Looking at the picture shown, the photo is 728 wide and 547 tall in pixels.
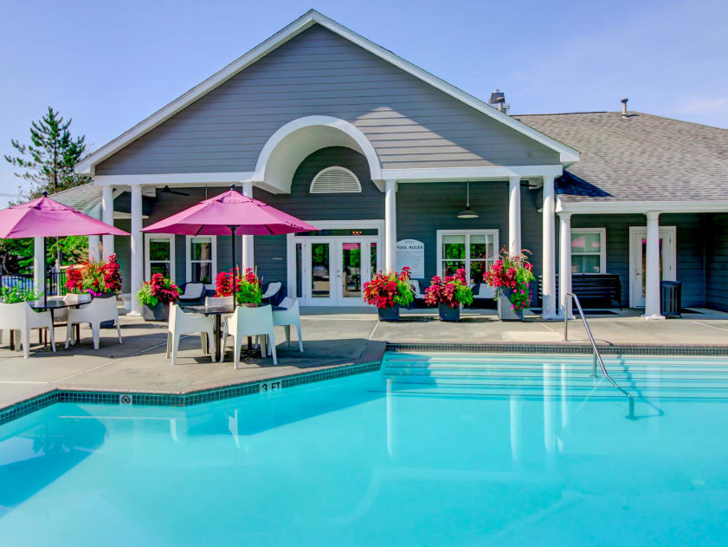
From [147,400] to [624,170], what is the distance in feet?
36.4

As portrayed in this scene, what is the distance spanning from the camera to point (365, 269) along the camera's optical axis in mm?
13253

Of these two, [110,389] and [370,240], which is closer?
[110,389]

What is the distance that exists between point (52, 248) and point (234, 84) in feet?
32.9

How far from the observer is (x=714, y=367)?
7.07 meters

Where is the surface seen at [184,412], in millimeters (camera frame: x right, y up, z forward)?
(-1859, -1439, 5432)

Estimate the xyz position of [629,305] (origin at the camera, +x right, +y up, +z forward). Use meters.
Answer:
(6.74, -0.81, 12.89)

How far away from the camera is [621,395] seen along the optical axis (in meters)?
6.07

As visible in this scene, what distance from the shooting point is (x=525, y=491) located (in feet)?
12.8

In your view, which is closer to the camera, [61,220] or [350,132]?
[61,220]

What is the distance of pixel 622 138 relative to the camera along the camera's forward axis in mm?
13870

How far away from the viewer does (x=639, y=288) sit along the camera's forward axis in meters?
12.9

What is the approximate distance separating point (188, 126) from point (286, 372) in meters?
7.08

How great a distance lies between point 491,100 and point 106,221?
11394 mm

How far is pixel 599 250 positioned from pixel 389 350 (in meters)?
7.69

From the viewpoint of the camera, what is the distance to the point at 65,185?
35.8m

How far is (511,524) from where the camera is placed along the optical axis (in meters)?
3.44

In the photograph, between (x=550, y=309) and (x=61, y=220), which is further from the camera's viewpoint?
(x=550, y=309)

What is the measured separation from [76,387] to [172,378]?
965 mm

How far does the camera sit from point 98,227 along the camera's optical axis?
7728 millimetres

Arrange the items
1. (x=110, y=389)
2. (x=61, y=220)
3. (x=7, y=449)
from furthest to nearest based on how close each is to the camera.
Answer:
(x=61, y=220), (x=110, y=389), (x=7, y=449)

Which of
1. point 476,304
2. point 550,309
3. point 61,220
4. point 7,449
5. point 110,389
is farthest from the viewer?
point 476,304

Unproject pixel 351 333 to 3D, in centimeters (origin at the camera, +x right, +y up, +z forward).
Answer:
(-21, -105, 913)
